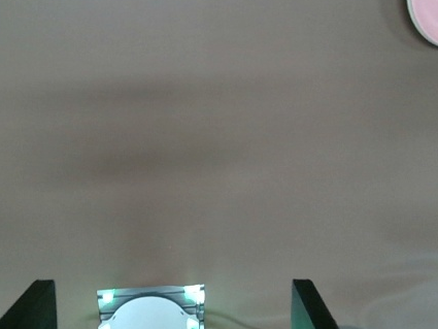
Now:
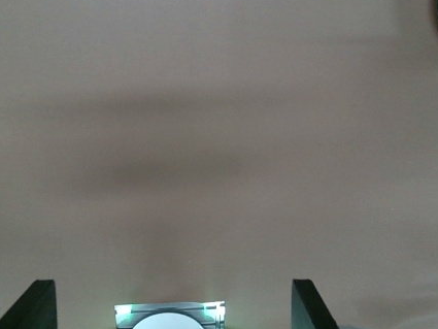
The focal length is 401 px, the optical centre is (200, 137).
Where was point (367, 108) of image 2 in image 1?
[340, 97]
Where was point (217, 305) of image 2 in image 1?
[197, 289]
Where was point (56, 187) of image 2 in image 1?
[36, 176]
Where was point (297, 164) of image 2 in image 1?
[273, 151]
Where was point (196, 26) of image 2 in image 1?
[172, 17]
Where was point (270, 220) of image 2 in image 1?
[247, 205]
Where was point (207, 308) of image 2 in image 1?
[188, 292]
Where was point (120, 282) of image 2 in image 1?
[101, 267]
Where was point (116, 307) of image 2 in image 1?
[99, 293]
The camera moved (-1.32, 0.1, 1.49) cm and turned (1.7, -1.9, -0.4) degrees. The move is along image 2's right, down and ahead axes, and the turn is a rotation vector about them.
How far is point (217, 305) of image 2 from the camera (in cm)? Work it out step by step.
Same point in image 1: (197, 289)
Lens distortion: small
Without the rotation = (197, 289) rotated by (-1.7, 1.9, 0.4) degrees = (209, 303)
Disparity in x = 209 - 217 = -8 px, too small to triangulate
Estimated depth ≈ 70.8 cm
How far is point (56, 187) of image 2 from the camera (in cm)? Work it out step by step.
Same point in image 1: (36, 176)
Lens distortion: small
Without the rotation = (36, 176) rotated by (-1.7, 1.9, 0.4) degrees = (51, 186)
Disparity in x = 51 - 56 = -5 px, too small to triangulate
Estimated depth ≈ 61.3 cm
